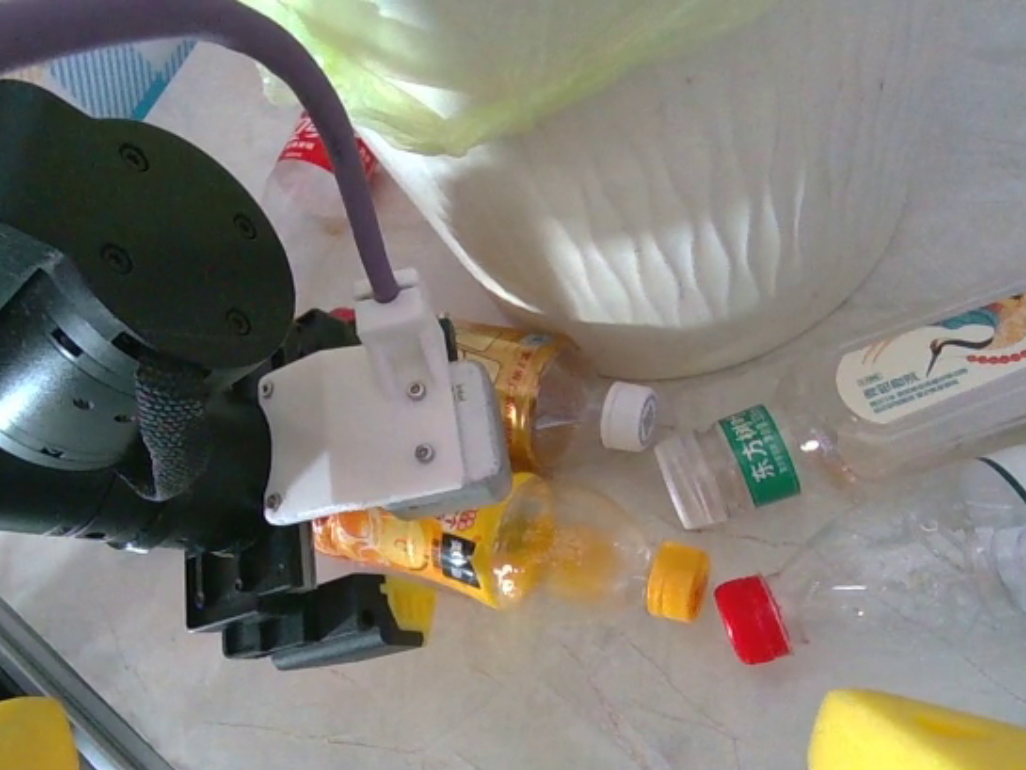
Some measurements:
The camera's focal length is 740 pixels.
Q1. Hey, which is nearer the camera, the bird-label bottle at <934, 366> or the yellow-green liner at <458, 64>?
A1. the yellow-green liner

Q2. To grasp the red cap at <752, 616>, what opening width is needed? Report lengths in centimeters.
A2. approximately 2.0 cm

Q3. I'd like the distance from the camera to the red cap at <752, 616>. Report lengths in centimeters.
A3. approximately 27.0 cm

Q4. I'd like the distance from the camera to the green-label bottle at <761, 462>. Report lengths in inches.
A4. approximately 11.4 in

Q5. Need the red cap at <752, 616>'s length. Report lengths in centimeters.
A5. approximately 3.2 cm

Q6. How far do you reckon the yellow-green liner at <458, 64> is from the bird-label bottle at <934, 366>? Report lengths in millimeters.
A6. approximately 199 mm

